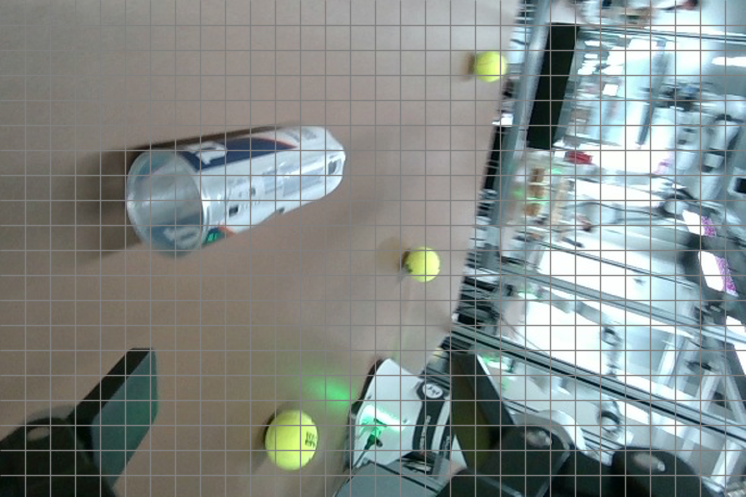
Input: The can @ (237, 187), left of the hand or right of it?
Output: Left, no doubt.
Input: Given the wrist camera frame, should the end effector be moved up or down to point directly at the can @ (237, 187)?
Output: Up from the camera's view.
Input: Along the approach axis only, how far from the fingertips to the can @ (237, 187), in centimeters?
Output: Close to 20.3 cm.
